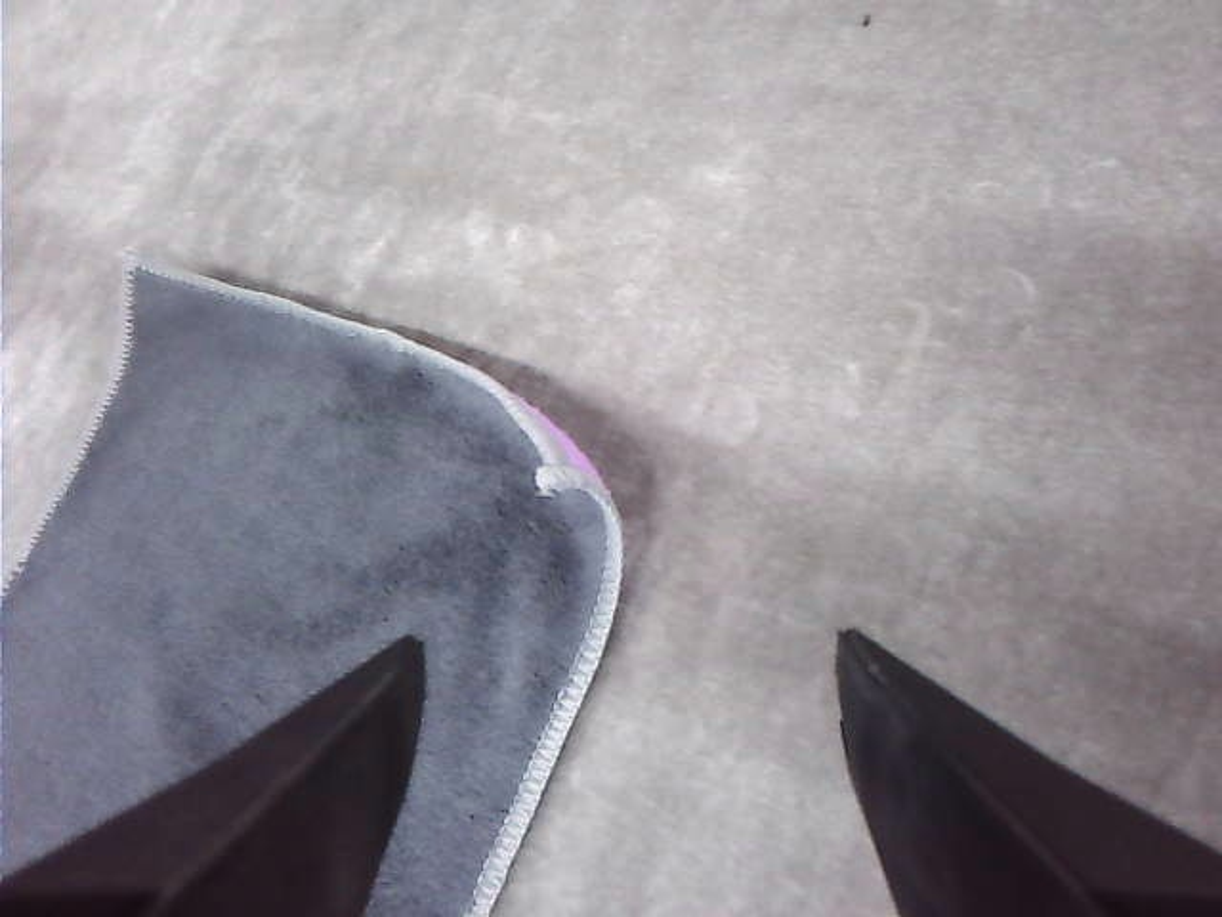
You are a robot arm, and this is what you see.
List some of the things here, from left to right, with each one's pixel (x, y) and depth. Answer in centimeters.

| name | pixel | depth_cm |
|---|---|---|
| gray cloth | [270, 493] | 29.3 |
| pink object | [573, 453] | 21.5 |

